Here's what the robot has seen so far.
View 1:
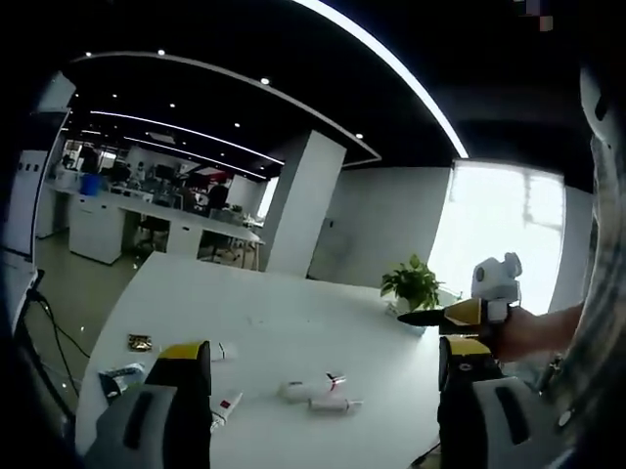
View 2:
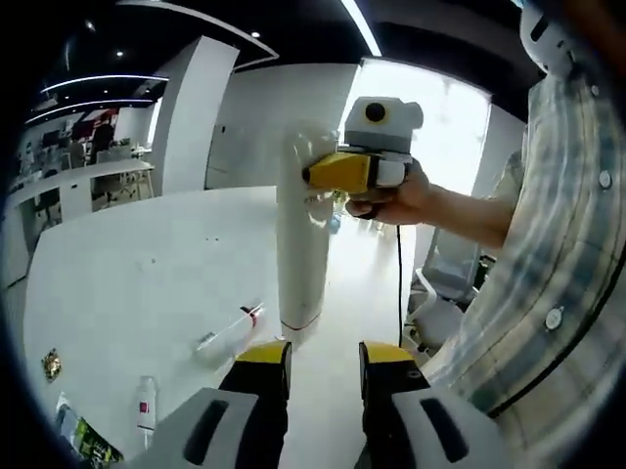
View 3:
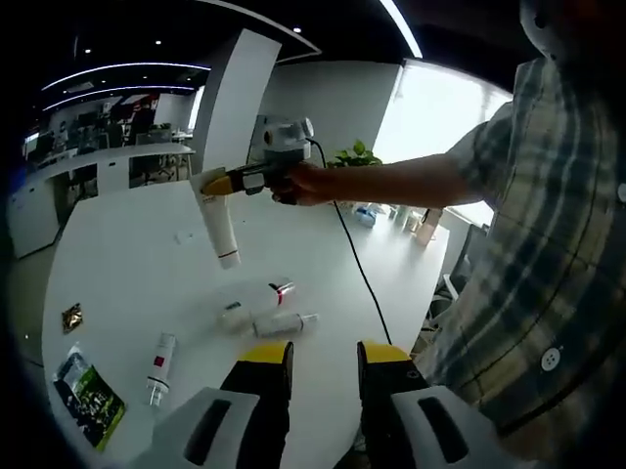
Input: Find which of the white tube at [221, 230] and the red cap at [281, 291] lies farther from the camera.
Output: The red cap
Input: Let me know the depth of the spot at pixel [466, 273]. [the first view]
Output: 2.02 meters
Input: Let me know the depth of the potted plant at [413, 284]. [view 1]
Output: 1.07 meters
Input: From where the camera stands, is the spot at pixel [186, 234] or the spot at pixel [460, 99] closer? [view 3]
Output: The spot at pixel [186, 234]
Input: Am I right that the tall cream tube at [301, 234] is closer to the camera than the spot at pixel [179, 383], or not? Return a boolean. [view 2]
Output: True
